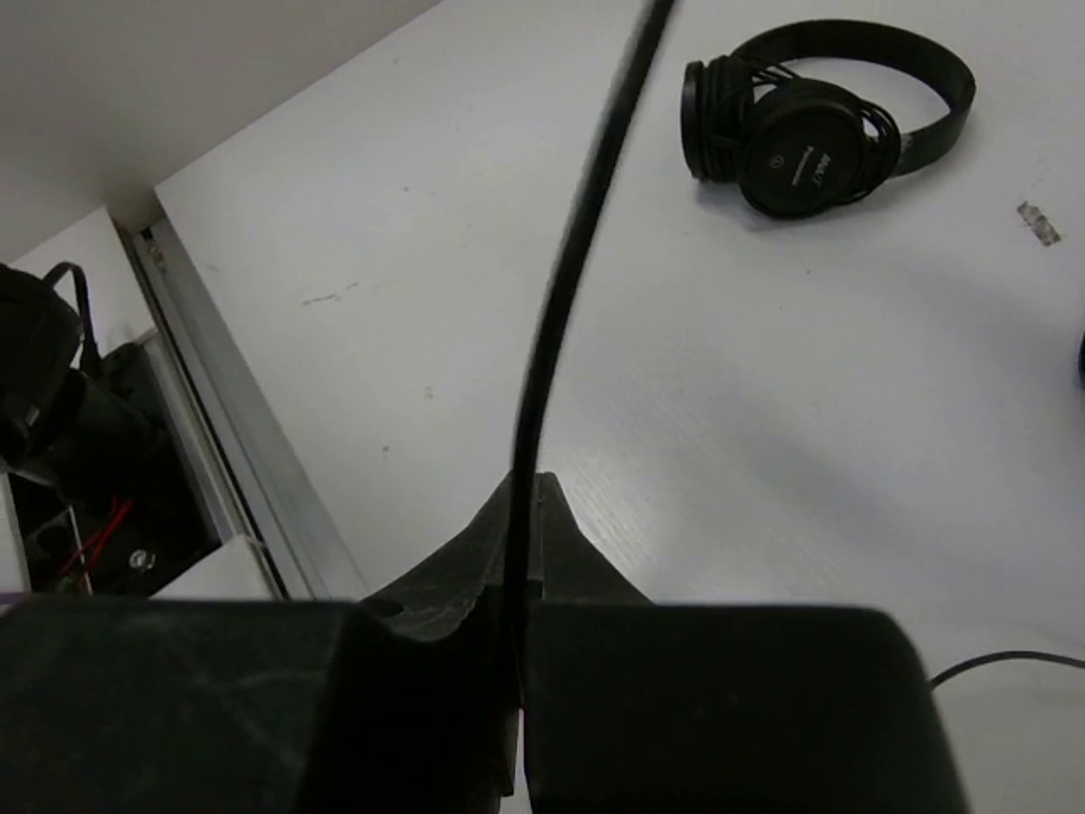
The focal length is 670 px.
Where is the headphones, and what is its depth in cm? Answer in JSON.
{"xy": [807, 148], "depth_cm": 34.6}
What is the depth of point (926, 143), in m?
0.36
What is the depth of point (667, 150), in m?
0.44
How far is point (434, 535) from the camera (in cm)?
33.5
